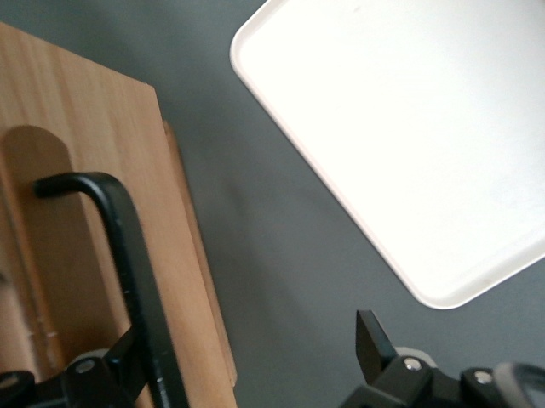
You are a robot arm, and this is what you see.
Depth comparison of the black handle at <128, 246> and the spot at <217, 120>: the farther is the spot at <217, 120>.
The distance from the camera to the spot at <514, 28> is twelve inches.
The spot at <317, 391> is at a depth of sixteen inches.
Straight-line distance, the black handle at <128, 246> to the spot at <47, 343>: two inches.
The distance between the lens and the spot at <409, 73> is thirteen inches.
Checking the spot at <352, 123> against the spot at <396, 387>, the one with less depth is the spot at <396, 387>.
